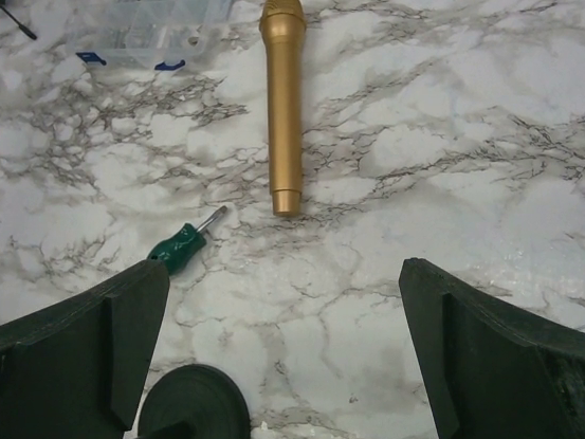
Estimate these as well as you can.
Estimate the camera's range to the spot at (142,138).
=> about 0.489m
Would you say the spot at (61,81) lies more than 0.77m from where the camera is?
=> nope
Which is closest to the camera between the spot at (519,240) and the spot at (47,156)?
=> the spot at (519,240)
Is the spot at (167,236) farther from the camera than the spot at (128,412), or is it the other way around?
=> the spot at (167,236)
